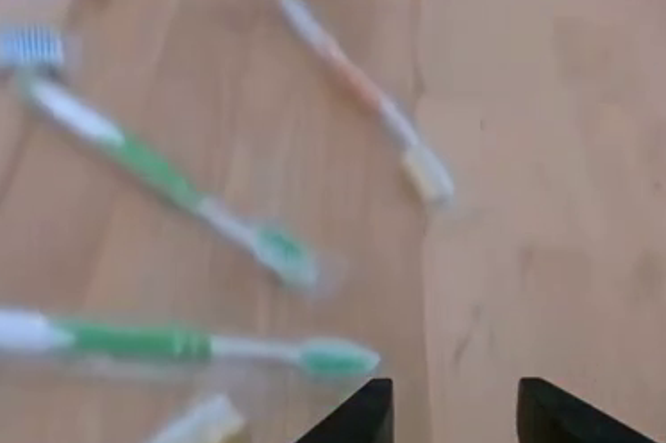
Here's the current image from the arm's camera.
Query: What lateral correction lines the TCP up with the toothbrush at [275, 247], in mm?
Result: left: 64 mm
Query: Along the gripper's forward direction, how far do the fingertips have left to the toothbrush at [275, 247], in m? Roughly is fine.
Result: 0.14 m
